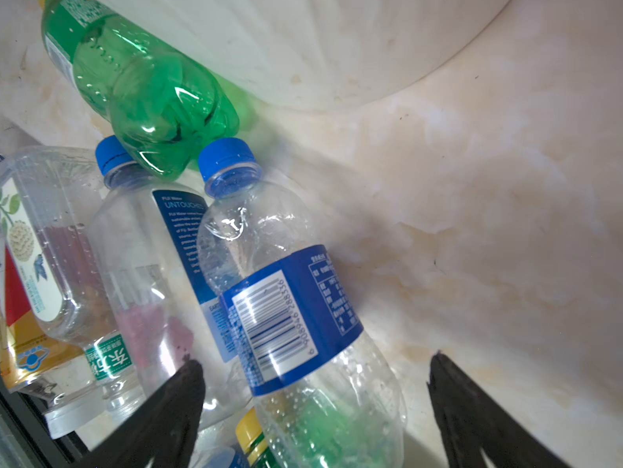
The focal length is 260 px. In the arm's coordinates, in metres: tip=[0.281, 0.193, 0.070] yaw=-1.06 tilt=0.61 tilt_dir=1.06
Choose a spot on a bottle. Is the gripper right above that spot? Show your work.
Bottle: pixel (327, 396)
Going straight down, the gripper lands at: (317, 363)
Offset right in the picture ~ 0.003 m
Offset up in the picture ~ -0.011 m
Picture right, in the arm's axes = (cos(yaw), sin(yaw)) = (cos(-1.06), sin(-1.06)) = (0.489, -0.872)
Picture up, in the arm's axes = (-sin(yaw), cos(yaw)) = (0.872, 0.489)
Move = offset right * picture right + offset up * picture up = 0.003 * (0.489, -0.872) + (-0.011) * (0.872, 0.489) = (-0.008, -0.008) m
Target = tip + move = (0.281, 0.193) + (-0.008, -0.008) = (0.273, 0.185) m
Length of the move = sqrt((-0.008)**2 + (-0.008)**2) = 0.011 m
Lined up (within 0.02 m)? 0.011 < 0.02, so yes
